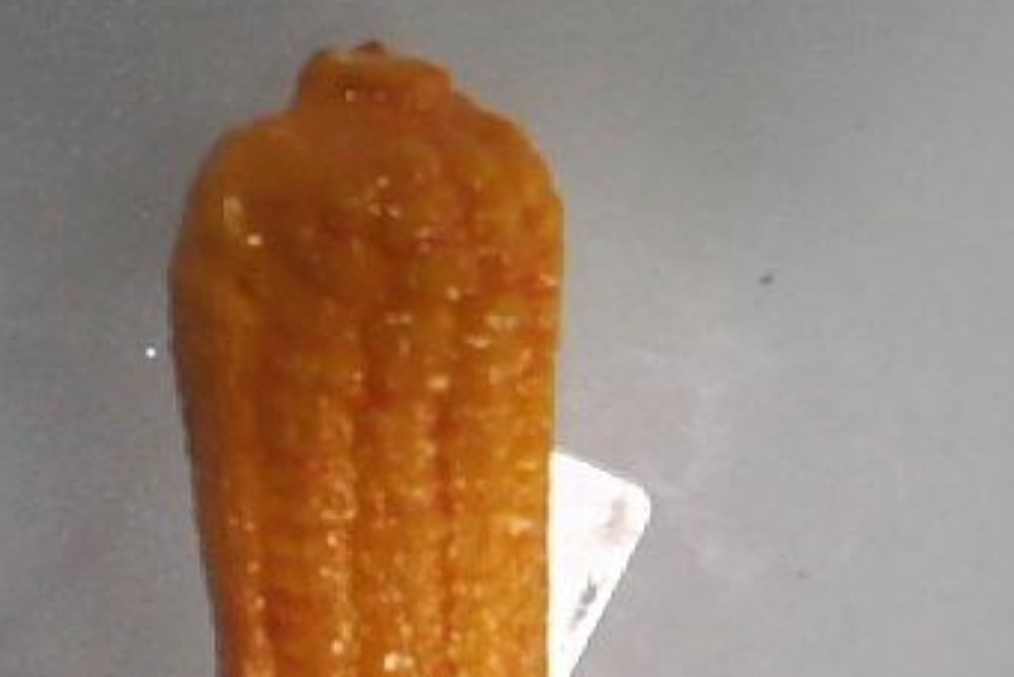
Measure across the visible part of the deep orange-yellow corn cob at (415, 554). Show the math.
True span ≈ 3.9 cm
Edge pixels: (204, 554), (544, 554)
Apparent span = 544 - 204 = 340 px
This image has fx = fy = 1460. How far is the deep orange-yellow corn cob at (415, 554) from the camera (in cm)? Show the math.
Distance = focal length * true span / apparent span = 1460 * 3.9 / 340 = 16.7 cm
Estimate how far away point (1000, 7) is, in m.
0.20
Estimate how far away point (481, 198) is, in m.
0.16
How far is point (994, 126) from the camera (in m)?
0.20
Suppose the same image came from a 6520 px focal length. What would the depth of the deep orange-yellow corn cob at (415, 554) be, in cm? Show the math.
Distance = focal length * true span / apparent span = 6520 * 3.9 / 340 = 74.8 cm
